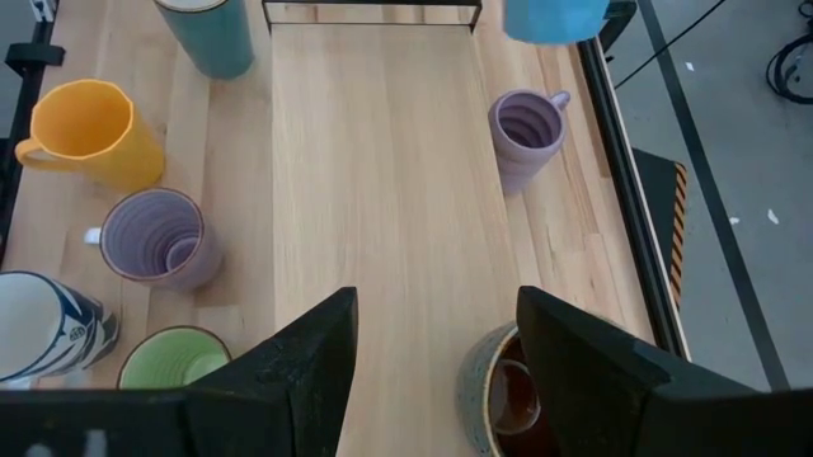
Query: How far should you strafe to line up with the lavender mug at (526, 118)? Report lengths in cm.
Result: 12.9 cm to the right
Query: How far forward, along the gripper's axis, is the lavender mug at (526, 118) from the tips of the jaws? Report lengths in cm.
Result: About 39.4 cm
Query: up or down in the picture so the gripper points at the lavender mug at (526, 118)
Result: Up
